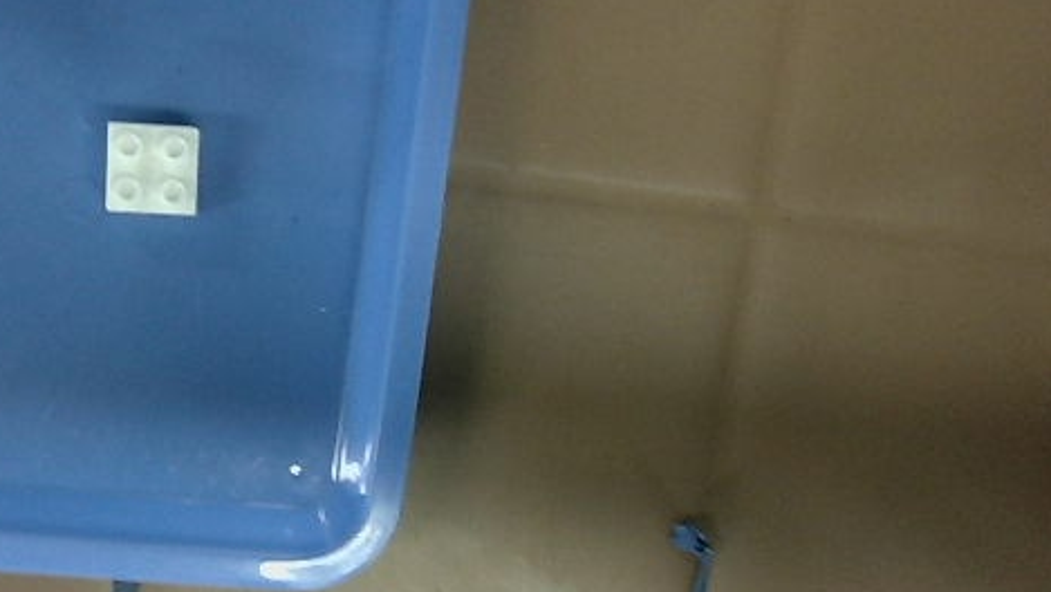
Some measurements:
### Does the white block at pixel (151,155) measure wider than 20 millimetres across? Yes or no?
yes

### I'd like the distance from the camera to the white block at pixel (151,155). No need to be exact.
around 373 millimetres

